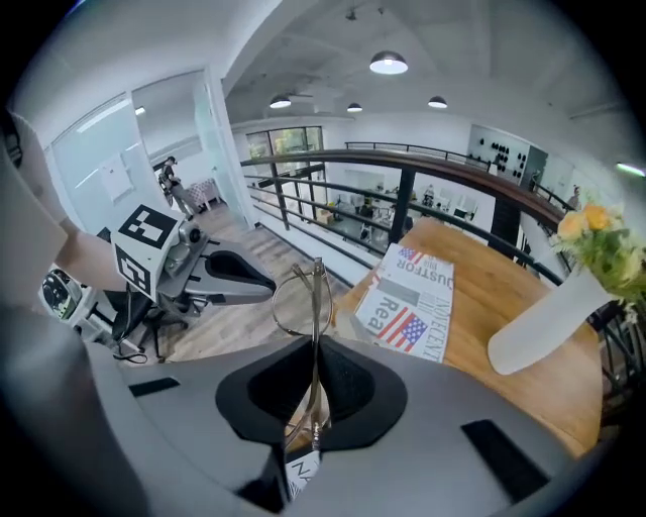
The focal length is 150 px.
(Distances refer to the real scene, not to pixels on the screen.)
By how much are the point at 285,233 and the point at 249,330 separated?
3.904 ft

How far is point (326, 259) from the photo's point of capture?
147.4 centimetres

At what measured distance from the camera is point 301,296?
4.194 feet

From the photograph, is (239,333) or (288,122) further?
(288,122)

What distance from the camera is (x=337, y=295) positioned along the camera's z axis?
4.135 ft

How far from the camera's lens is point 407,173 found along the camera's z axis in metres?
0.611

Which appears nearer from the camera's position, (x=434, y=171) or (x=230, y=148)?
(x=434, y=171)

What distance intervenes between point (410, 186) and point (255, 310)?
4.471ft

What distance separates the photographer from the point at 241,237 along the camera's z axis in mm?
2033

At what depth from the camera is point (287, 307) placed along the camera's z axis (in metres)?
1.213

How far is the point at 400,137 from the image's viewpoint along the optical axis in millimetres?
4368

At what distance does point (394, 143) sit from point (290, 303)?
654.8 centimetres

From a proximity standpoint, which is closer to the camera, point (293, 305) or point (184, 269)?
point (184, 269)

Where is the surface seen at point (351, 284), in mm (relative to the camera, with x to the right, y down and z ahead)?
(246, 206, 1247)

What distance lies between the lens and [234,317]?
1116 millimetres

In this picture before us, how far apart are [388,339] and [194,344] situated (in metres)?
1.397

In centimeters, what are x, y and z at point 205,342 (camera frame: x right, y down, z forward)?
(-90.1, 64.2, 91.7)
